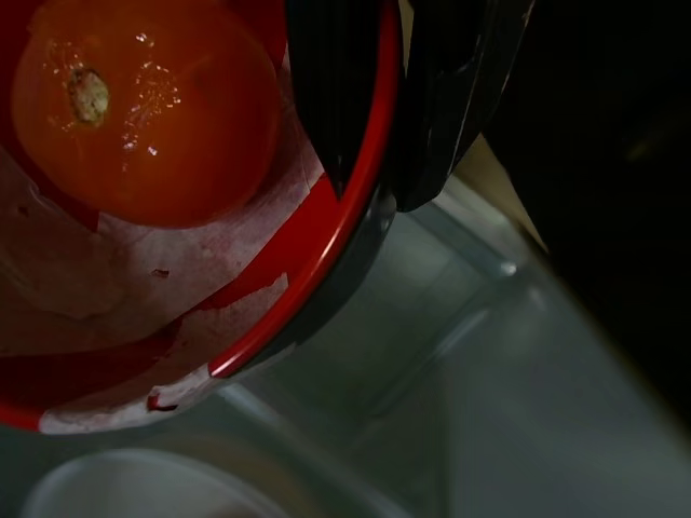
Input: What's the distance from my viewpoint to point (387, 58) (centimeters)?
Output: 6.3 cm.
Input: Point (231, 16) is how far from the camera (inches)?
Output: 3.8 in.
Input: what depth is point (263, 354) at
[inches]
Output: 2.8 in.
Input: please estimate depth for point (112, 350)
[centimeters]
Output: 12.2 cm.
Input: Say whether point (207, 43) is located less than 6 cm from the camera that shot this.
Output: No.
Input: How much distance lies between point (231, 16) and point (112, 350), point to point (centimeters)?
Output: 9.4 cm.
